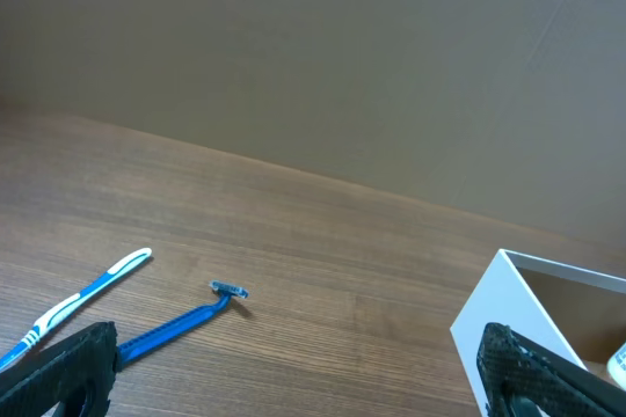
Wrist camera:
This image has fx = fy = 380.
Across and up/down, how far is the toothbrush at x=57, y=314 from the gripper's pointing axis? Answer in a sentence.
Aligning the claw with the toothbrush at x=57, y=314 in the end effector's frame takes 17.9 cm left and 11.8 cm down.

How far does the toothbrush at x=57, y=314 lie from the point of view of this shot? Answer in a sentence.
The estimated depth of the toothbrush at x=57, y=314 from the camera is 27.4 cm.

